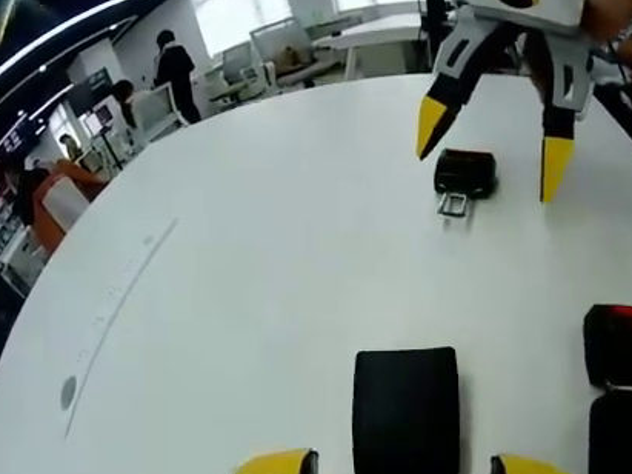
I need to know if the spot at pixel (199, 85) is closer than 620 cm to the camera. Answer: Yes
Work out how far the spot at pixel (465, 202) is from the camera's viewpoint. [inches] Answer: About 9.5 in
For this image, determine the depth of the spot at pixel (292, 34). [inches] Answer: About 111.4 in
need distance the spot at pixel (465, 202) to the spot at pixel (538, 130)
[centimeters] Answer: About 19.1 cm
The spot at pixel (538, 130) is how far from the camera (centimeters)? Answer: About 31.1 cm
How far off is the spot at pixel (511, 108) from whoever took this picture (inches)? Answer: About 14.5 in
